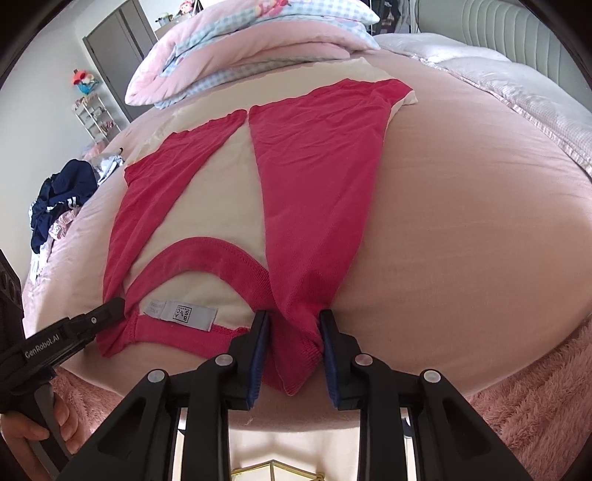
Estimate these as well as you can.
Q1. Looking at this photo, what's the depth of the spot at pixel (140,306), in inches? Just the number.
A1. 6.1

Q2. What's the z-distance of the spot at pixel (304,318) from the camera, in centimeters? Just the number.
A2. 10.5

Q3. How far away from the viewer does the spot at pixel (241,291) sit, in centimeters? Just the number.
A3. 13.2

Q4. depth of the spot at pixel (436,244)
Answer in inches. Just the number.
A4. 4.9

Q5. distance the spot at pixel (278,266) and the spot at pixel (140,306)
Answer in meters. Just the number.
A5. 0.127

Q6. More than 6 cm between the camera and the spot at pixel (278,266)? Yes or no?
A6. yes

